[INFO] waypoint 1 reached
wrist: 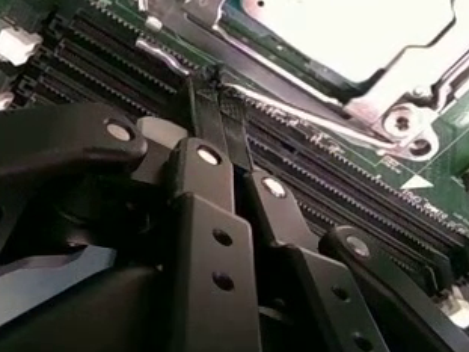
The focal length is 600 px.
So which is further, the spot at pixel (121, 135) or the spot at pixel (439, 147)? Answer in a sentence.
From the camera's viewpoint, the farther of the spot at pixel (121, 135) and the spot at pixel (439, 147) is the spot at pixel (439, 147).
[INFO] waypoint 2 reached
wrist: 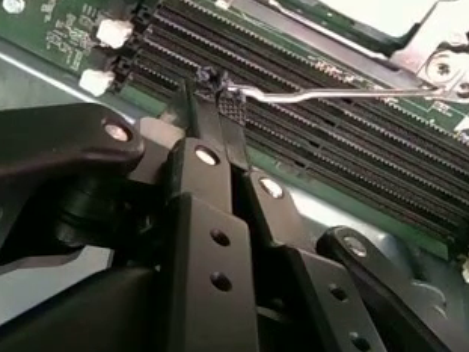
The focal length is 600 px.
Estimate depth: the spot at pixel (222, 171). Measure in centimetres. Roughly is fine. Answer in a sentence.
The photo places the spot at pixel (222, 171) at a depth of 12cm.
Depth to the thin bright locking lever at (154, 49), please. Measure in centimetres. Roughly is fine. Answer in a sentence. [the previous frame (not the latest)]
From the lens, the thin bright locking lever at (154, 49) is about 16cm away.
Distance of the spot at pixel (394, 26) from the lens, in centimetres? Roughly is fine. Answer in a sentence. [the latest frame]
The z-distance from the camera to the spot at pixel (394, 26) is 18cm.
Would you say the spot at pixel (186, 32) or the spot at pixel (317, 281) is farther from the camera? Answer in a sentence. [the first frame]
Between the spot at pixel (186, 32) and the spot at pixel (317, 281), the one lying at greater depth is the spot at pixel (186, 32).
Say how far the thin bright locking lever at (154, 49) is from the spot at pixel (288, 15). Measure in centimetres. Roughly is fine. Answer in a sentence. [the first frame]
The thin bright locking lever at (154, 49) and the spot at pixel (288, 15) sit about 4cm from each other.
